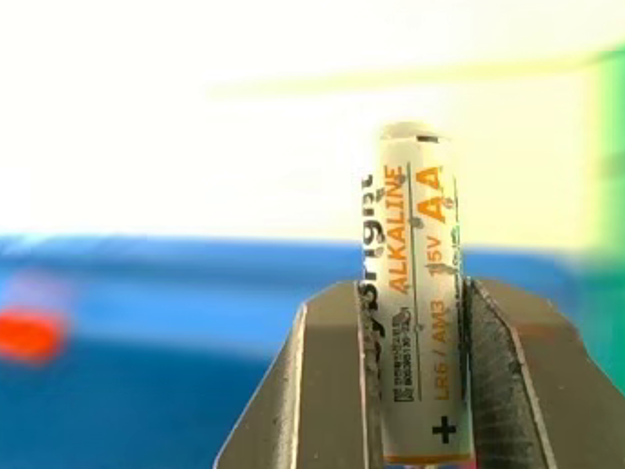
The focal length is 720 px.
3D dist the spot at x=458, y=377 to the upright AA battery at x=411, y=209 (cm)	2.2
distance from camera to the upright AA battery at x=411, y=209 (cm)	9.5
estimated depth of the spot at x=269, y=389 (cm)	7.3
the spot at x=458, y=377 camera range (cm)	9.0
